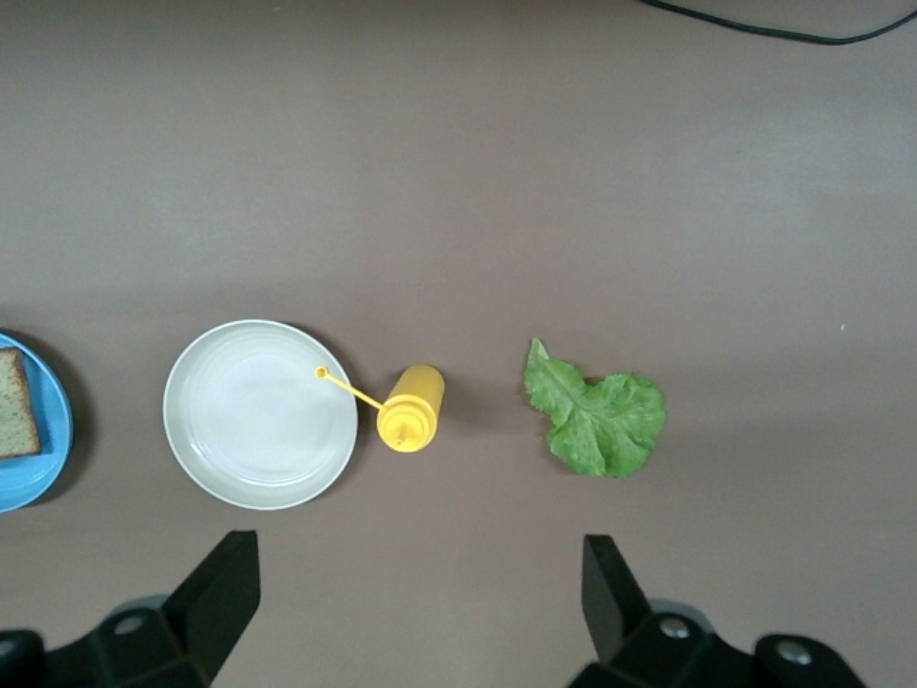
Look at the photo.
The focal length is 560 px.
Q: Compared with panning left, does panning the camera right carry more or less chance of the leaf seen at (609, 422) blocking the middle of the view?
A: more
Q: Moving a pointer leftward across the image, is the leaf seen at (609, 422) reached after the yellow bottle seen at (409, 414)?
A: no
